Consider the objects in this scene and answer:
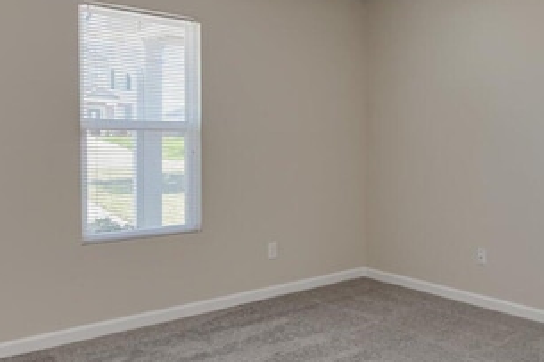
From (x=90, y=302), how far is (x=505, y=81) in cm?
304

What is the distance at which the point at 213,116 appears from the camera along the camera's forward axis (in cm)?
403

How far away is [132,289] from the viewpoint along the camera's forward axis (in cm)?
378

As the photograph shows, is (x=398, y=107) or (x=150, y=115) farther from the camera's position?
(x=398, y=107)

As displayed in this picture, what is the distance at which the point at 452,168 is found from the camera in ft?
13.4

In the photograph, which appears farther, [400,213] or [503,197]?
[400,213]

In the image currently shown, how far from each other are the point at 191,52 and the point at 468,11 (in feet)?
6.55

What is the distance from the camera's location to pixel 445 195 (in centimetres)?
415

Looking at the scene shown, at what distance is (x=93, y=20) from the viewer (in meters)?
3.60

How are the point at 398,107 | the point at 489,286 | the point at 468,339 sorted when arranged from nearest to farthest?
the point at 468,339 < the point at 489,286 < the point at 398,107

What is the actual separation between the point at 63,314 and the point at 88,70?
4.80 feet

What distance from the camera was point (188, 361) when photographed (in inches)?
125

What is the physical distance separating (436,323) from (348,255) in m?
1.36

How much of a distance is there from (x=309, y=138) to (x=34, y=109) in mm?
1981

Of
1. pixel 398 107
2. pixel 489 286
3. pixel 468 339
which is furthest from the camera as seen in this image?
pixel 398 107

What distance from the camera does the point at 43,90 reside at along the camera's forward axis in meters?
3.43

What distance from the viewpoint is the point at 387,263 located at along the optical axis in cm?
470

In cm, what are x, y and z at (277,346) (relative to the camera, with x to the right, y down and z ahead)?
(5, 95, 330)

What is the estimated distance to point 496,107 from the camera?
3711 mm

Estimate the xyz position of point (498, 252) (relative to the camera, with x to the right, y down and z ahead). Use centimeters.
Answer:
(159, 50, 374)

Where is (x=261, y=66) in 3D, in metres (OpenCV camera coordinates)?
(-0.06, -0.86, 4.23)

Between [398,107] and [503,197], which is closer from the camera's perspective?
[503,197]

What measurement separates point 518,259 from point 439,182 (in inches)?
33.8
